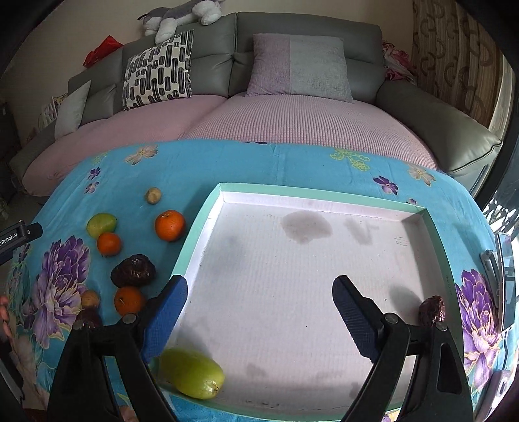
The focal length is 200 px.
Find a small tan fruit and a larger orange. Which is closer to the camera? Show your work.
Small tan fruit: at (153, 195), depth ≈ 26.2 cm
Larger orange: at (169, 225), depth ≈ 21.1 cm
Depths: 21.1 < 26.2
Closer to the camera: larger orange
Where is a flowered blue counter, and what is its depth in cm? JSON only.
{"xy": [292, 159], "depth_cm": 32.4}
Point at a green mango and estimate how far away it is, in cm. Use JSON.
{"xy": [101, 223], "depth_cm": 21.9}
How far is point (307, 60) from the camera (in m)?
0.546
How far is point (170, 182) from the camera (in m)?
0.300
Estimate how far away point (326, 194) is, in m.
0.228
